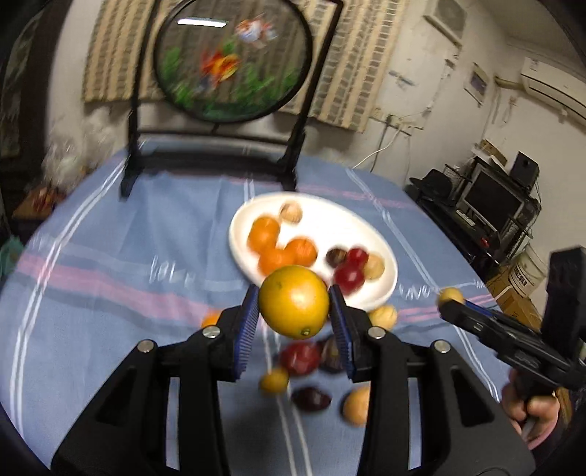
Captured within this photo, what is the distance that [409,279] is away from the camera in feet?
1.15

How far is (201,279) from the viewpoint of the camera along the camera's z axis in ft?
0.82

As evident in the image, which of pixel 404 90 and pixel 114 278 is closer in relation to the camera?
pixel 114 278

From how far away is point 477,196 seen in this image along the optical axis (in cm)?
116.2

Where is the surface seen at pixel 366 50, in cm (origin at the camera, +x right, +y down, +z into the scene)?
(34.2, -83.9, 74.8)

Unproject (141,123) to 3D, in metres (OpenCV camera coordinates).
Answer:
(-0.747, -0.534, 0.831)

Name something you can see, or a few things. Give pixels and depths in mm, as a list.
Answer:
- oranges (280, 251): 264 mm
- red fruits (350, 273): 269 mm
- blue tablecloth (110, 256): 219 mm
- large yellow-orange citrus (294, 307): 104 mm
- white oval plate (238, 234): 298 mm

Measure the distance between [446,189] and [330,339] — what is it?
129.9 cm

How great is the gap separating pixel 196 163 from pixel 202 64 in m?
0.20

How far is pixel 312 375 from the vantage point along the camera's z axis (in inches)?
7.71

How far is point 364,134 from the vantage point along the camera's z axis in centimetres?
111.3

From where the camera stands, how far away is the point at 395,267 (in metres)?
0.32

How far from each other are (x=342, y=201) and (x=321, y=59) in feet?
1.03

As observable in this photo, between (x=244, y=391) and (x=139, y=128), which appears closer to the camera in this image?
(x=244, y=391)

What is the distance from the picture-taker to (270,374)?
0.558ft

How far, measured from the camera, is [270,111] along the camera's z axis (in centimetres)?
39.2

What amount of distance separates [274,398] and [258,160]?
0.42 m

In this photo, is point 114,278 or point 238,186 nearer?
point 114,278
